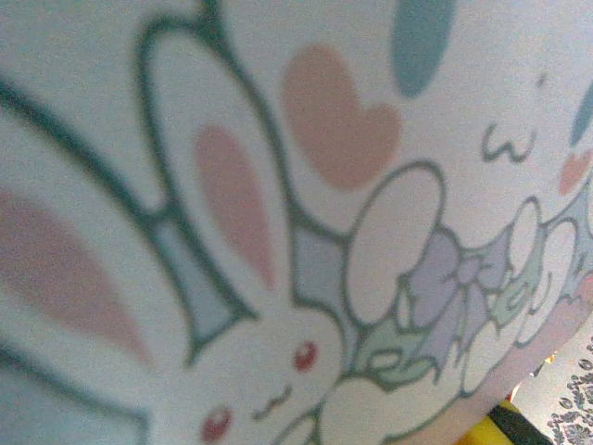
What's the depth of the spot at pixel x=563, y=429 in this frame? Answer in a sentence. The spot at pixel x=563, y=429 is at a depth of 490 millimeters.
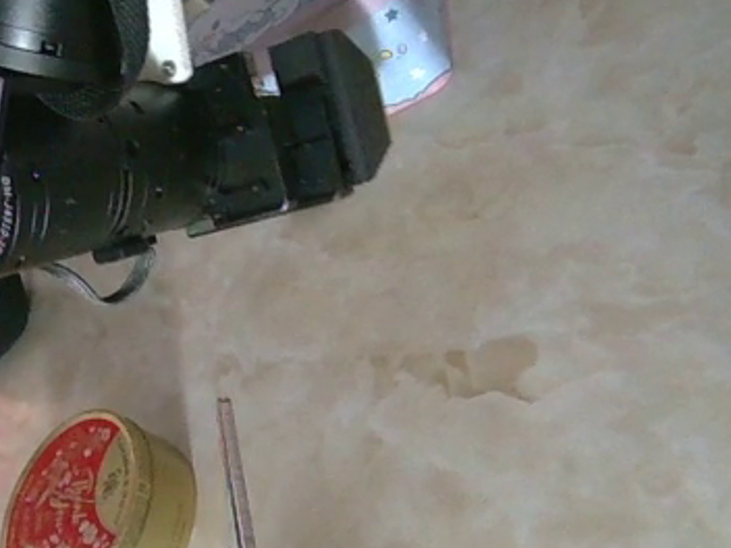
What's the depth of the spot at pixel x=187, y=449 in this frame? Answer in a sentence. The spot at pixel x=187, y=449 is at a depth of 397 millimeters.
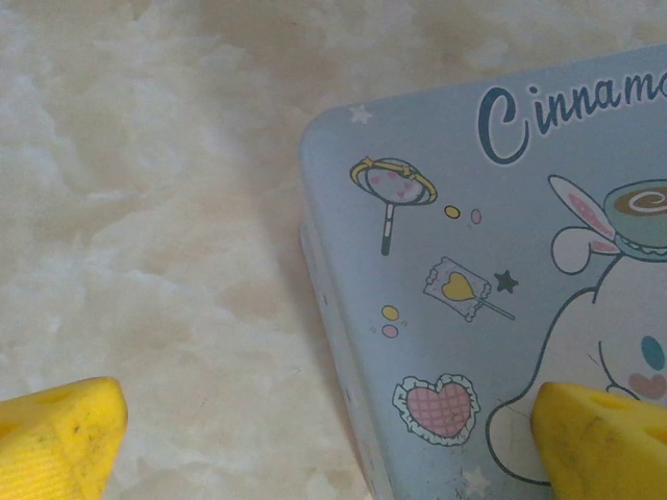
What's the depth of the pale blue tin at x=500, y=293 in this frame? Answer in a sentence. The pale blue tin at x=500, y=293 is at a depth of 99 millimeters.
